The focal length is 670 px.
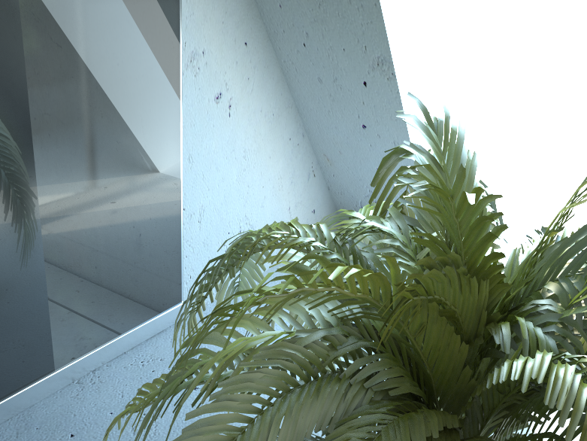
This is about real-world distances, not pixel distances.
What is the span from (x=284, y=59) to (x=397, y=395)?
143cm

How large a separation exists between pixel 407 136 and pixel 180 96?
75cm

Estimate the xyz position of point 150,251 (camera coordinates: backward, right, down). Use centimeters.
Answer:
(-188, -41, 9)

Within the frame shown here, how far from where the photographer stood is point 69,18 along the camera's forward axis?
1.46 meters

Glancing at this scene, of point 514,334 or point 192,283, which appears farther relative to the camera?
point 192,283

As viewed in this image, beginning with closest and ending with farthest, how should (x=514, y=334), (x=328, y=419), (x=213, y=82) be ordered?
(x=328, y=419), (x=514, y=334), (x=213, y=82)

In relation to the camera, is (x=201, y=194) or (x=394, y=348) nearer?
(x=394, y=348)

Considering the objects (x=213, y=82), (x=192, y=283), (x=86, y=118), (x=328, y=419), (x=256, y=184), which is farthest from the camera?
(x=256, y=184)

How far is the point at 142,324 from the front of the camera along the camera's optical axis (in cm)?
192

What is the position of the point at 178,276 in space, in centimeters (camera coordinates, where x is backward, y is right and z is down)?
(-202, -35, 17)

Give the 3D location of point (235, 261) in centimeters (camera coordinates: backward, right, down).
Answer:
(-107, -9, 7)

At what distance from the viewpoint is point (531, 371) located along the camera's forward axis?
0.76m

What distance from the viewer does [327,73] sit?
209 cm

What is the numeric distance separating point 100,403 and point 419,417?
107 centimetres

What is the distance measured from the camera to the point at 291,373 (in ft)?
3.52

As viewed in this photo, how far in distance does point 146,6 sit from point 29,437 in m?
1.07

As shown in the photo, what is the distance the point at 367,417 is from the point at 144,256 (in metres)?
1.14

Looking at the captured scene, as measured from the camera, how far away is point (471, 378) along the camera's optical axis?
1.04m

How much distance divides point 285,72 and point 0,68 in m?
1.04

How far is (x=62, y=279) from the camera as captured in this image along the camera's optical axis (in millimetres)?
1628

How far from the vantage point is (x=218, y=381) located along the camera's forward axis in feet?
3.40

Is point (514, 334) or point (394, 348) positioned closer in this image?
point (394, 348)

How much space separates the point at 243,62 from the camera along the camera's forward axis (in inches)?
79.6
